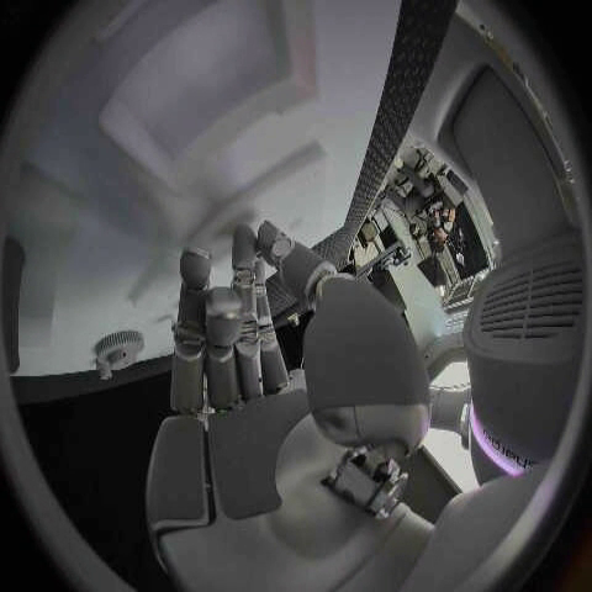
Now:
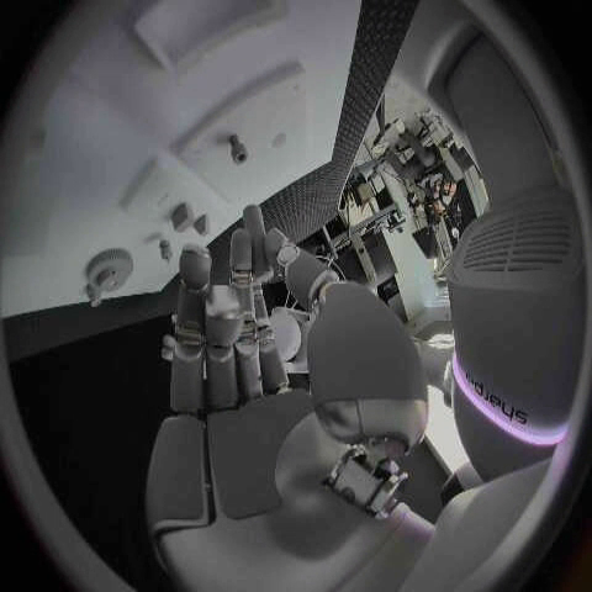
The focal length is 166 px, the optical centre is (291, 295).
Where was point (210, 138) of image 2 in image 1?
[223, 234]
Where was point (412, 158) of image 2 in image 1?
[412, 191]
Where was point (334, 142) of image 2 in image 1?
[348, 209]
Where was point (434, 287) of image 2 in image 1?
[443, 316]
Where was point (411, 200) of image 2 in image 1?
[413, 232]
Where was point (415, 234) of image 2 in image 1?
[420, 265]
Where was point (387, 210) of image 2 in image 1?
[392, 248]
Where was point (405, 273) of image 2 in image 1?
[413, 307]
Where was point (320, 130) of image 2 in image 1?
[335, 203]
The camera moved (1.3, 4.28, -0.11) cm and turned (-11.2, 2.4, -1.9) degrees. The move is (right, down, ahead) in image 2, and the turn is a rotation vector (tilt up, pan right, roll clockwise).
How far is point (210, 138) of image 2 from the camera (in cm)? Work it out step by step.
In image 1: (223, 234)
Lens distortion: too large to triangulate
Estimated depth ≈ 10.1 cm
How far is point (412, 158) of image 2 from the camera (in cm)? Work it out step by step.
In image 1: (412, 191)
Lens distortion: too large to triangulate
Estimated depth ≈ 165.1 cm
